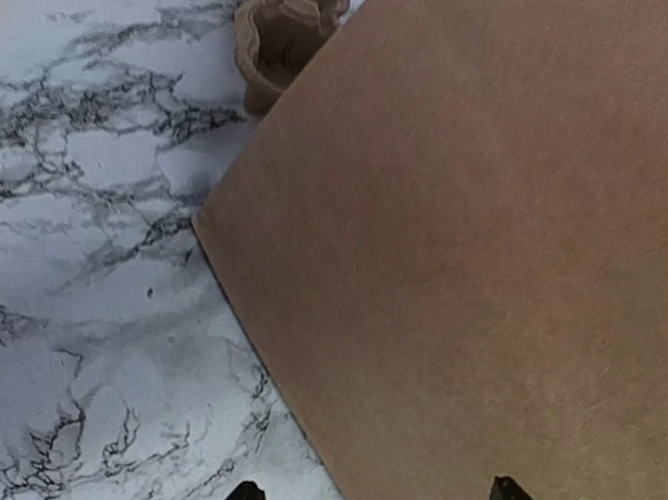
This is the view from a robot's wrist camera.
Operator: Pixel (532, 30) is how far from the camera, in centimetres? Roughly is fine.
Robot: 10 cm
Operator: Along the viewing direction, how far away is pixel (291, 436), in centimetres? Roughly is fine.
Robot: 24 cm
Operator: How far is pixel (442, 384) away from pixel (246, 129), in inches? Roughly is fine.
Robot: 9 in
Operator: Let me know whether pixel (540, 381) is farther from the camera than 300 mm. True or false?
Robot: false
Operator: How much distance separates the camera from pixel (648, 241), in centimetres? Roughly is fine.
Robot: 9 cm
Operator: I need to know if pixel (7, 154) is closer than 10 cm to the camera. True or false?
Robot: false
